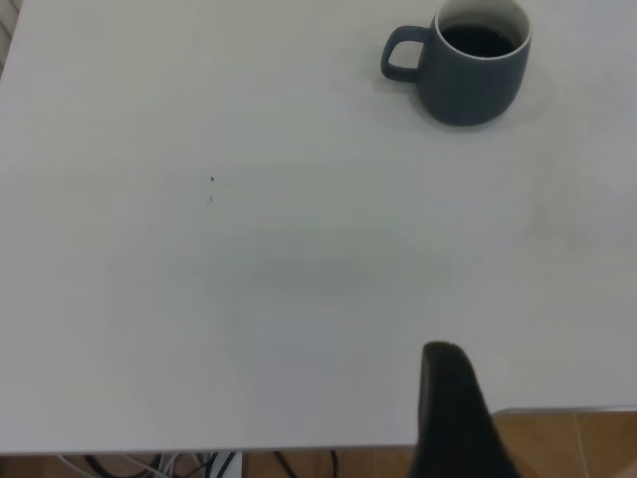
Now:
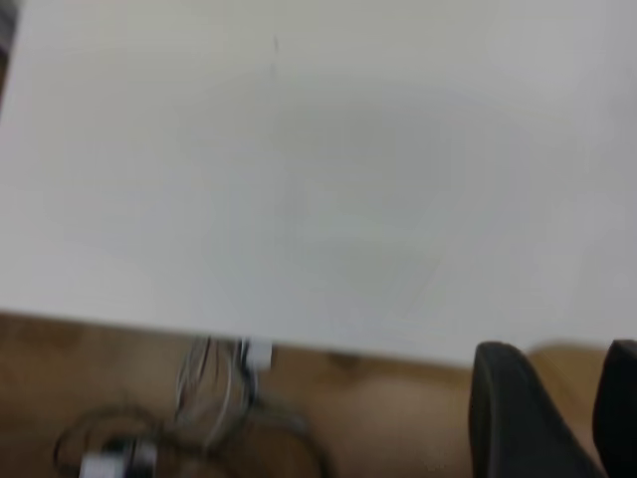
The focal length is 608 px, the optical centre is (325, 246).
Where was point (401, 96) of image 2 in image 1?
[328, 206]
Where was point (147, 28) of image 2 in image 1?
[89, 172]
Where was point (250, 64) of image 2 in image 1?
[187, 193]
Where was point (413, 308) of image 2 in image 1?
[364, 399]
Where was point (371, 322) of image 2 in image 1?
[325, 419]
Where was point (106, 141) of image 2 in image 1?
[51, 277]
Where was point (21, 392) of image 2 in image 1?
out of view
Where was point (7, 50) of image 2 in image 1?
out of view
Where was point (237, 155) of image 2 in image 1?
[180, 275]
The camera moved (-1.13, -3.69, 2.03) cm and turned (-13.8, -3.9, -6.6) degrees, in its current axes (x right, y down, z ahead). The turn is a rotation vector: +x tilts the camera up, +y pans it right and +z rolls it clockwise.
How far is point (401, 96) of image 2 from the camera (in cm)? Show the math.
In image 1: (328, 206)
Lens distortion: small
With the camera's turn undone = (328, 206) rotated by (13.8, 3.9, 6.6) degrees = (384, 57)
Shift in y = 57 − 96 = -39 px
Pixels from centre = 57 − 246 = -189 px
Depth = (focal length × move down − pixels from centre × move ahead) ÷ shift = (608 × (-3.69) − (-189) × 2.03) ÷ (-39) = (-2243.52 − (-383.67)) ÷ (-39) = -1859.85 ÷ (-39) = 47.7 cm
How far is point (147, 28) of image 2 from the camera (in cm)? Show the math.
In image 1: (89, 172)
Lens distortion: small
With the camera's turn undone = (89, 172) rotated by (13.8, 3.9, 6.6) degrees = (141, -6)
Shift in y = -6 − 28 = -34 px
Pixels from centre = -6 − 246 = -252 px
Depth = (focal length × move down − pixels from centre × move ahead) ÷ shift = (608 × (-3.69) − (-252) × 2.03) ÷ (-34) = (-2243.52 − (-511.56)) ÷ (-34) = -1731.96 ÷ (-34) = 50.9 cm
